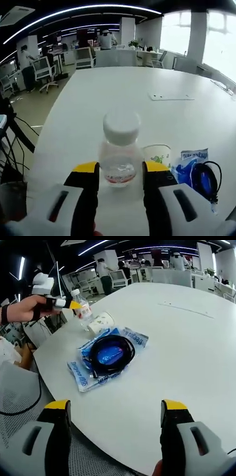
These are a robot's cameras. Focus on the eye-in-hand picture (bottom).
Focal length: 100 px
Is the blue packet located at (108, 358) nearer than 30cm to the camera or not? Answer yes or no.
yes

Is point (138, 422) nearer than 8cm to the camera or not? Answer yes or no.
no

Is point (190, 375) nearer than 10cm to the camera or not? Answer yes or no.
no

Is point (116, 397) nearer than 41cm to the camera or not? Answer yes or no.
yes

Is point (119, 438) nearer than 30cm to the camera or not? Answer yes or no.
yes

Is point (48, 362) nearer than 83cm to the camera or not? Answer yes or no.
yes

